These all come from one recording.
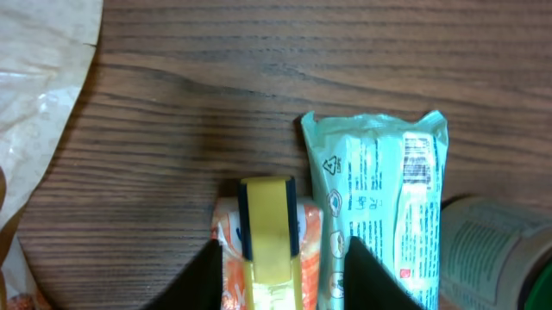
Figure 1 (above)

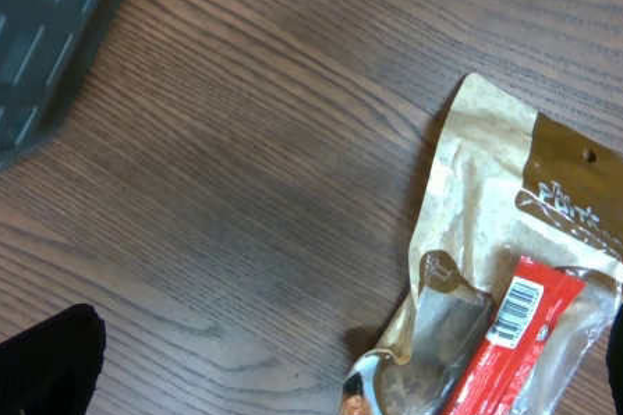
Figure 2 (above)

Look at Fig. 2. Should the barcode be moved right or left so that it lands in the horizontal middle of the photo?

left

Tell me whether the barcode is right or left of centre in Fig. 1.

right

